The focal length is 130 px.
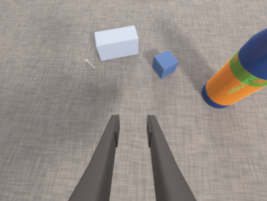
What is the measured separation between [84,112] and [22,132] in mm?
94

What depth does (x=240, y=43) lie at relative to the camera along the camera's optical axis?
0.847ft

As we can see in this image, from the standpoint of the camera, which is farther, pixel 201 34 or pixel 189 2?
pixel 189 2

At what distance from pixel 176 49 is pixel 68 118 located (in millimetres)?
224

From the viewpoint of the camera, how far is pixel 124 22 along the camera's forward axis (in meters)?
0.285

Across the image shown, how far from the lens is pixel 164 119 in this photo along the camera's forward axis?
0.205 metres

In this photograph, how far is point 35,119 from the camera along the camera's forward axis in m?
0.208

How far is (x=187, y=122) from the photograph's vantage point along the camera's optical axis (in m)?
0.203

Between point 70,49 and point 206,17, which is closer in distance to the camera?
point 70,49

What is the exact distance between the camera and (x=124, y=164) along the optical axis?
0.600 ft

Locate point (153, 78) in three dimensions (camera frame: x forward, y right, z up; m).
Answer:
(0.232, 0.034, 0.038)

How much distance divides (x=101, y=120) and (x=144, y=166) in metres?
0.091

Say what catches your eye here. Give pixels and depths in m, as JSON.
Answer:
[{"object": "bottle", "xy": [239, 74], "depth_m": 0.143}, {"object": "bolt", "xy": [89, 63], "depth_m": 0.241}, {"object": "block", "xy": [164, 64], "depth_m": 0.208}]

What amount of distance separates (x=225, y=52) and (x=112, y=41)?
0.207m

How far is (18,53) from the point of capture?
0.843ft

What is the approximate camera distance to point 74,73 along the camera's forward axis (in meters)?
0.239

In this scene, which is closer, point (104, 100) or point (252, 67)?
point (252, 67)

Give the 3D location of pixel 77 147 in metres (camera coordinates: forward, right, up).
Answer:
(0.192, -0.079, -0.066)
